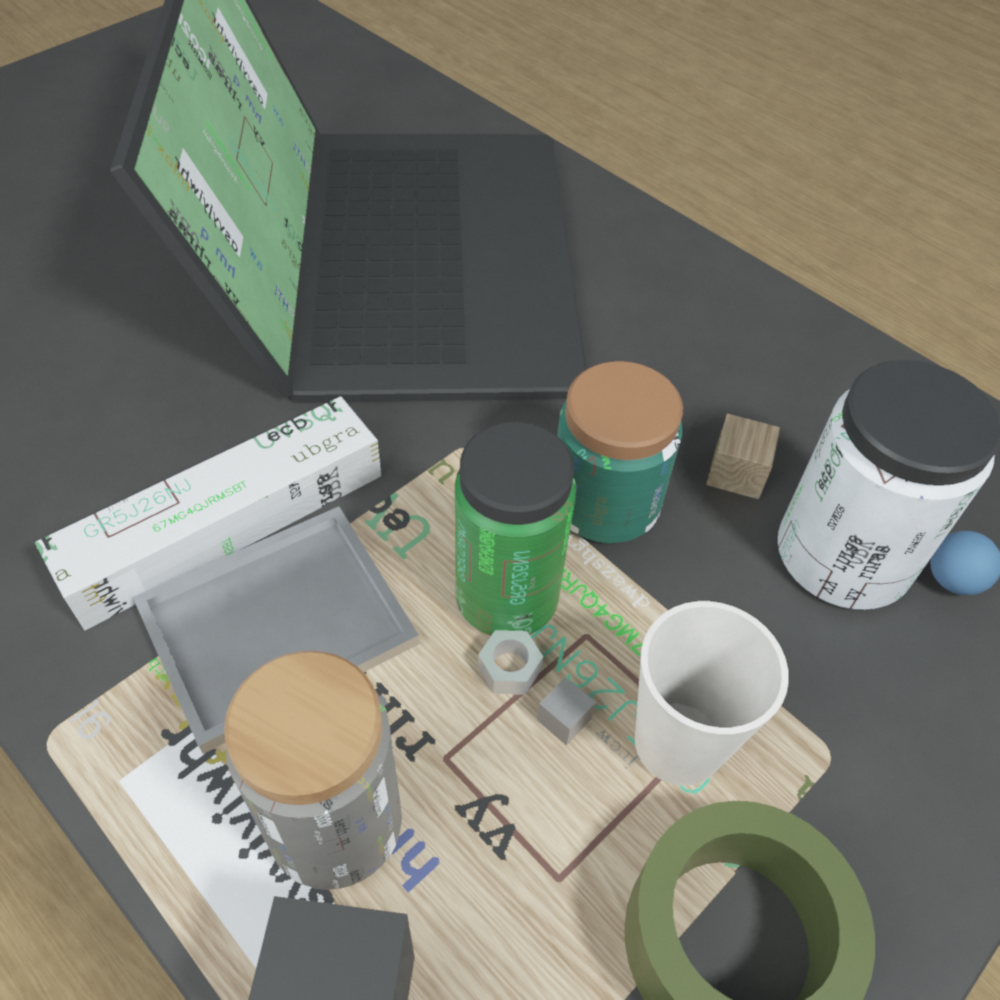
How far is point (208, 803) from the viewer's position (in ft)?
1.684

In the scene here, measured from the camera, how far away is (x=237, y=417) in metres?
0.676

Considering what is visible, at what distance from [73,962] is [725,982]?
1070mm

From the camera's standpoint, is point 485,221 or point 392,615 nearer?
point 392,615

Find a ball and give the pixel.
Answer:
[966,563]

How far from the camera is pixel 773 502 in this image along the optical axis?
64.7 centimetres

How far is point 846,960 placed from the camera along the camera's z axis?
43.3 cm

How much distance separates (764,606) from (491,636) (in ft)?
0.569

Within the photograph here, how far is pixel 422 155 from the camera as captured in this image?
0.848 meters

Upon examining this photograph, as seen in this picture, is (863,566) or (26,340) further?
(26,340)

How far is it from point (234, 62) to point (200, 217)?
18.3 cm

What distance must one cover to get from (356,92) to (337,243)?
0.242m

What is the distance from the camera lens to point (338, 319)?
28.41 inches

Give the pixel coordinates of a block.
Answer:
(743,456)

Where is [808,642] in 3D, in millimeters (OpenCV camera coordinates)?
(186, 86, 584)

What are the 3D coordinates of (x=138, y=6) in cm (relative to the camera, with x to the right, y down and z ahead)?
(-100.5, -137.2, 268.5)

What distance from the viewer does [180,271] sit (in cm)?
76.6

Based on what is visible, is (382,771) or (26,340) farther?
(26,340)

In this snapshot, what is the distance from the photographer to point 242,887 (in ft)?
1.603
